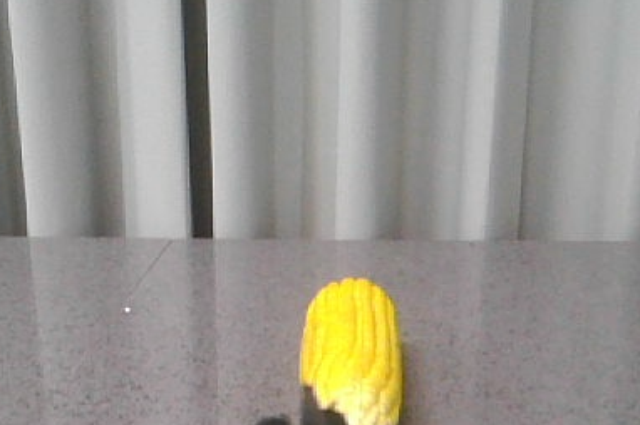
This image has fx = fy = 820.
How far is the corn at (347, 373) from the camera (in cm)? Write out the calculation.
Actual span ≈ 4.7 cm
Opposite edges: (300, 373), (402, 373)
Span in pixels = 402 - 300 = 102 px
Distance = focal length × actual span / span in pixels = 820 × 4.7 / 102 = 37.8 cm
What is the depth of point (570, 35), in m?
0.707
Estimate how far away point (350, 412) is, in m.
0.333
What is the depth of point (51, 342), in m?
0.503
